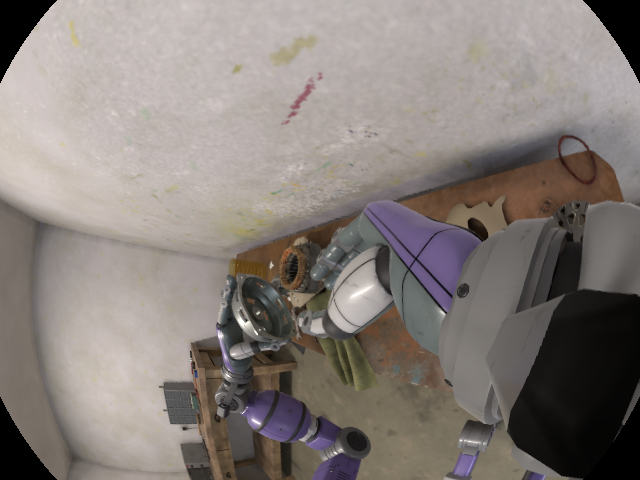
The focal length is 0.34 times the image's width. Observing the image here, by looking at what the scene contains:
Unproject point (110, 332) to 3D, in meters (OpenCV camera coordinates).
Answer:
(-1.816, 0.802, 1.096)

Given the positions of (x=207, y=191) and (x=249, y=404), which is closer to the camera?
(x=249, y=404)

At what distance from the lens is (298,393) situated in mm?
1508

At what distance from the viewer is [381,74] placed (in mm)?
168

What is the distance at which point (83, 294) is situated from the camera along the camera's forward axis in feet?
3.234

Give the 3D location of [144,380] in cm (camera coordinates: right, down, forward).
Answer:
(-159.4, 127.6, 118.0)

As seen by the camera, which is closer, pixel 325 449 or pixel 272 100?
pixel 272 100

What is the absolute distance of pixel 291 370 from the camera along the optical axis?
164.5cm

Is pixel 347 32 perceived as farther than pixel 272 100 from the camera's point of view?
No

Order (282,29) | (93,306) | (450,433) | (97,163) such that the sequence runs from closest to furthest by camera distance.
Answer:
(282,29) < (97,163) < (450,433) < (93,306)

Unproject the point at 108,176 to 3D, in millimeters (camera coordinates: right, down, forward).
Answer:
(-528, -159, 332)

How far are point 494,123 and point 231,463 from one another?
7.951 feet

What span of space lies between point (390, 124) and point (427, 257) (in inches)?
9.62

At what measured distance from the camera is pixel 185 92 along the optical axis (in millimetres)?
179

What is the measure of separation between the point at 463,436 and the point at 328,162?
0.683m

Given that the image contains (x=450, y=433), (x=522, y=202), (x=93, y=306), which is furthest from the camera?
(x=93, y=306)

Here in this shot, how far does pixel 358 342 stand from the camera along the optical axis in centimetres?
41.5

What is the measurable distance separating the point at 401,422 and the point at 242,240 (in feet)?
4.201

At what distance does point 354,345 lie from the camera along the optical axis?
1.339 feet

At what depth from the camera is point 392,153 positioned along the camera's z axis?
0.306 m

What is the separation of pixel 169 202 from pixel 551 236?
2.345 feet

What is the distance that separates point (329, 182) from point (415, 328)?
38.3cm

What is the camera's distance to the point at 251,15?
10.3 cm
